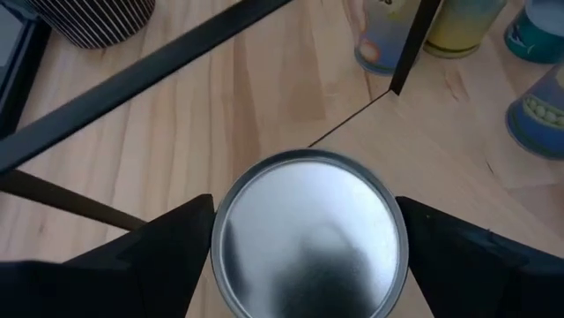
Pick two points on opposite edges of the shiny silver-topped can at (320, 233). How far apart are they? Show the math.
True size ≈ 6.4 cm
Endpoints: (211, 233), (406, 233)
Apparent size = 406 − 211 = 195 px
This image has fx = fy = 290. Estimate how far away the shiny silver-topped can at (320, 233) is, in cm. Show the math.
Depth = focal length × true size / apparent size = 290 × 6.4 / 195 = 9.5 cm
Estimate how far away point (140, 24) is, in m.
0.354
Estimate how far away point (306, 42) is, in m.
0.322
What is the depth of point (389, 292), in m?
0.086
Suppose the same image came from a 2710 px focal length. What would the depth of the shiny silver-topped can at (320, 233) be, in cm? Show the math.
Depth = focal length × true size / apparent size = 2710 × 6.4 / 195 = 88.9 cm
